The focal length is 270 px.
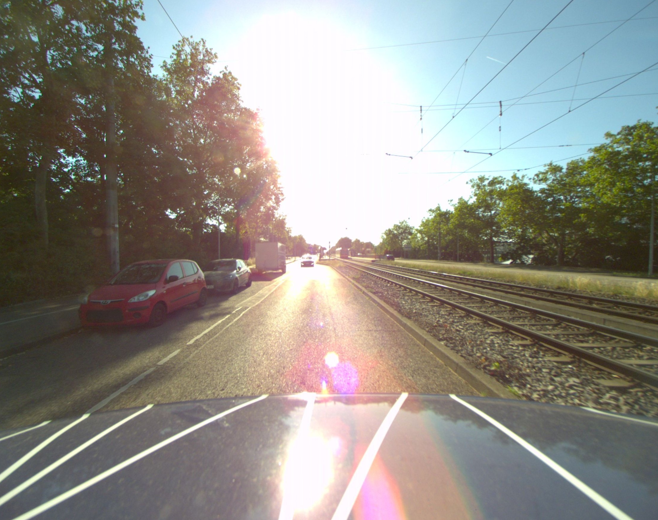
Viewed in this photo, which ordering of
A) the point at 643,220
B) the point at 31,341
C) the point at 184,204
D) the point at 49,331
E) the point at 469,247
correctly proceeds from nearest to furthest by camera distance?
the point at 31,341
the point at 49,331
the point at 184,204
the point at 643,220
the point at 469,247

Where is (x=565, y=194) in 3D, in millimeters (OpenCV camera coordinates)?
(24879, -6903, 30313)

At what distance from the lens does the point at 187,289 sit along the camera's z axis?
7.33 metres

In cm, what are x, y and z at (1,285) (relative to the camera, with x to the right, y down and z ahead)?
(-931, 73, 714)

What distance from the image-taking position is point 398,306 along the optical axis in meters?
8.18

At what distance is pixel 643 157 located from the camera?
21.4m

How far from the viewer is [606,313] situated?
778 cm

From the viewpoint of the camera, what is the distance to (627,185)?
21.6 meters

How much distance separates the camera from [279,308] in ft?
27.7

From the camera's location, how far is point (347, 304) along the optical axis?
8902 mm

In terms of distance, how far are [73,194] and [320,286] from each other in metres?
13.5

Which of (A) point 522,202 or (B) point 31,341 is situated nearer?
(B) point 31,341

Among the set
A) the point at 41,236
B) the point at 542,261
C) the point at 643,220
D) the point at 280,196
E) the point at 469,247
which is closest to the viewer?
the point at 41,236

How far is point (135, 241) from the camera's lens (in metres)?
16.5

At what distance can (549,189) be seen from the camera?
111 feet

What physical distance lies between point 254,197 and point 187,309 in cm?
2354

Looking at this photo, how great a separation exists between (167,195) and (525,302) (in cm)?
1649

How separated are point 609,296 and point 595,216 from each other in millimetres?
20857

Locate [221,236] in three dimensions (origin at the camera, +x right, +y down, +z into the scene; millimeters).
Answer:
(-11605, -2553, 28305)

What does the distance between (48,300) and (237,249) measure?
2355 cm

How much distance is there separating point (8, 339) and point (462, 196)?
197 feet

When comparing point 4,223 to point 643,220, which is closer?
point 4,223

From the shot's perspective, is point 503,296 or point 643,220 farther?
point 643,220
